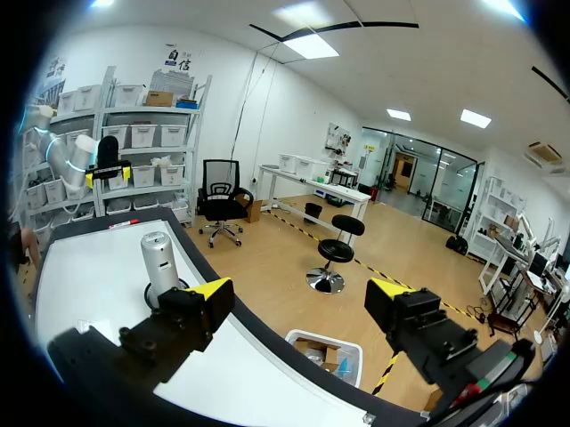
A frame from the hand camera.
The distance between the lens and pixel column 394, row 164 is 17.3 feet.
In this image, the depth of pixel column 209, row 157 is roughly 7.7 feet.
From where the picture was taken, pixel column 191, row 217 is about 6.7 feet away.
Straight-line distance, pixel column 213, row 222 to pixel column 264, row 225: 2.3 feet.
Looking at pixel column 358, row 154 and pixel column 264, row 225, what sits nearer the lens is pixel column 264, row 225.
Relative to the camera, pixel column 399, row 327 sits at a depth of 0.2 feet.
In camera coordinates, pixel column 213, row 222 has a depth of 7.4 feet.
